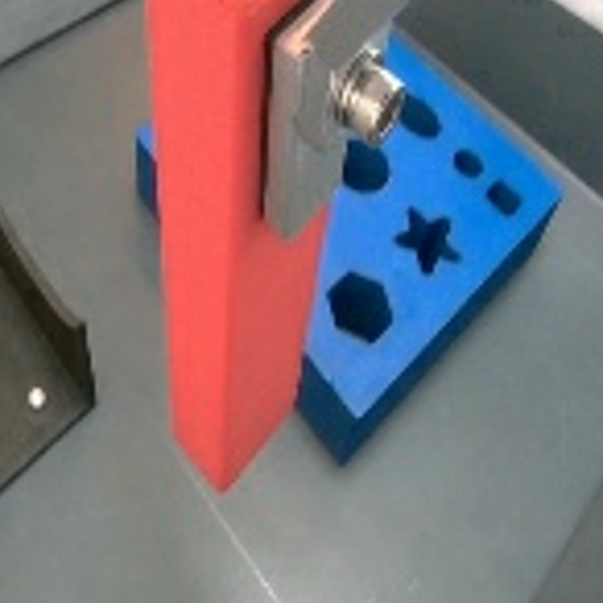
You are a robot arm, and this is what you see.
Operator: Tell me the distance from the viewpoint to the point at (567,460).
Robot: 45.9 centimetres.
Operator: Which one is closer up, the point at (534,6) or the point at (241,130)?
Robot: The point at (241,130).
Operator: the depth at the point at (187,357)?
Robot: 18.5 centimetres.
Operator: Distance of the point at (241,130) relative to the point at (121,518)?
Robot: 31.2 centimetres.
Operator: How far away from the viewer does the point at (117,505) sit?
Robot: 39.3 centimetres.
Operator: Answer this for the image: the point at (121,518) closer to the camera than the point at (295,130)? Answer yes or no.
Robot: No.
